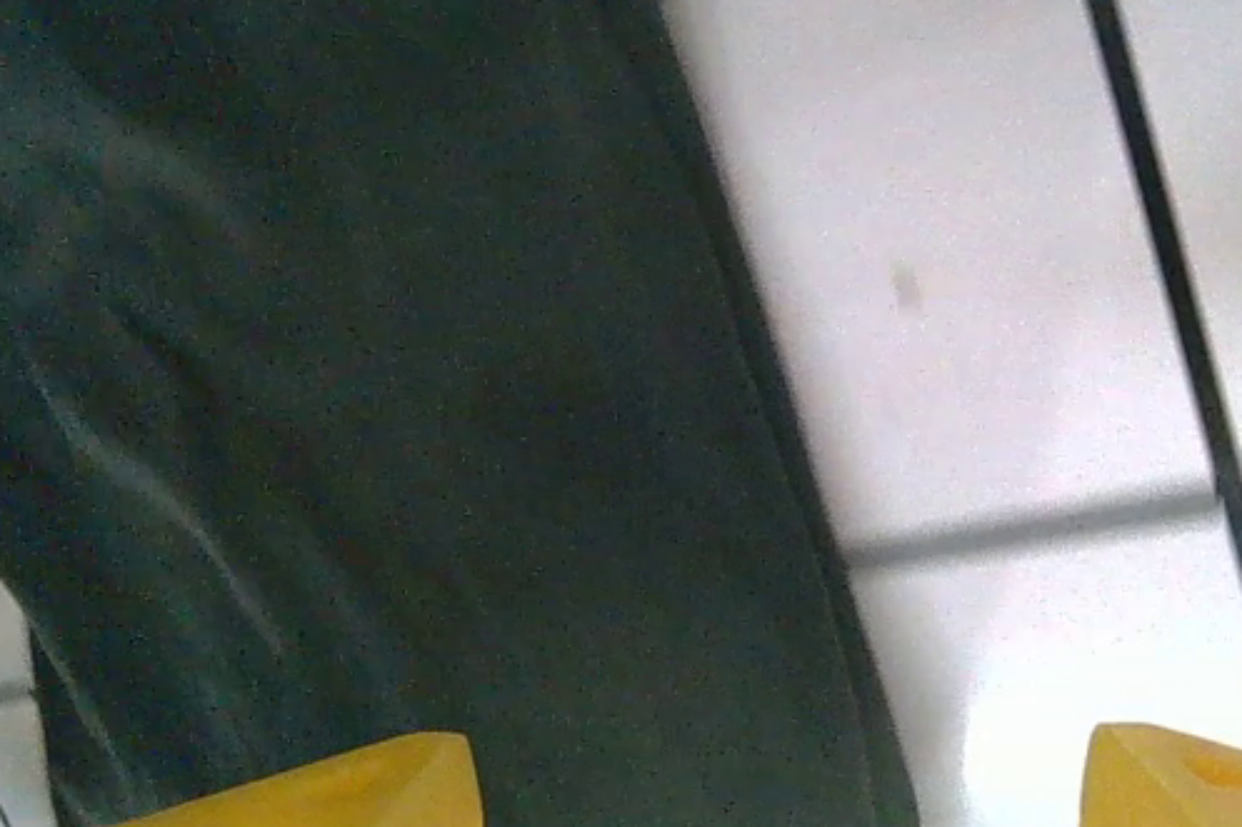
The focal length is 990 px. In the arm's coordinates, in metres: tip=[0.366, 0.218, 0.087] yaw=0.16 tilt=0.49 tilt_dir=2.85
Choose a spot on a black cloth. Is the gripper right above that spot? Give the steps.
Black cloth: at (376, 423)
Spot straight below the gripper: (972, 524)
Error right in the image ≈ -0.119 m
Error up in the image ≈ 0.007 m
Image right, in the arm's axes = (cos(yaw), sin(yaw)) = (cos(0.16), sin(0.16)) = (0.987, 0.159)
Image up, in the arm's axes = (-sin(yaw), cos(yaw)) = (-0.159, 0.987)
Move = error right * image right + error up * image up = -0.119 * (0.987, 0.159) + 0.007 * (-0.159, 0.987) = (-0.119, -0.012) m
Goal = tip + move = (0.366, 0.218) + (-0.119, -0.012) = (0.247, 0.206) m
Distance to move = sqrt((-0.119)^2 + (-0.012)^2) = 0.120 m
Lined up (within 0.02 m)? 0.120 >= 0.02, so no
